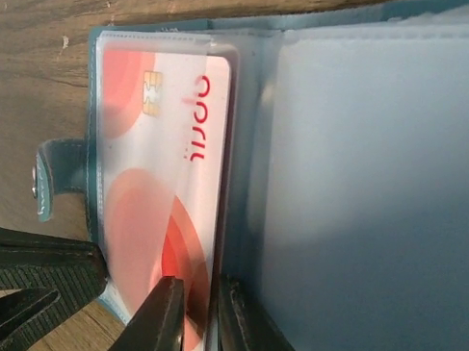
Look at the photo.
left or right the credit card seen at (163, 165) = left
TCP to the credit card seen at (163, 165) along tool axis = 1.8cm
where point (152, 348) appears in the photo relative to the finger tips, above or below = below
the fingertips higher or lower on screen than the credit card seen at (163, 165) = lower
